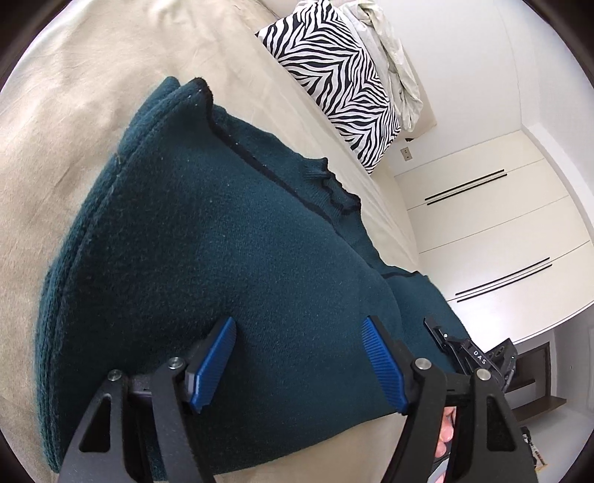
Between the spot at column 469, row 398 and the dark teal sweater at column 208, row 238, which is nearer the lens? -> The spot at column 469, row 398
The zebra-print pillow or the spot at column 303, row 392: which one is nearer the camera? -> The spot at column 303, row 392
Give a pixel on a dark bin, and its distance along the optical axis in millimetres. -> Dark bin not visible
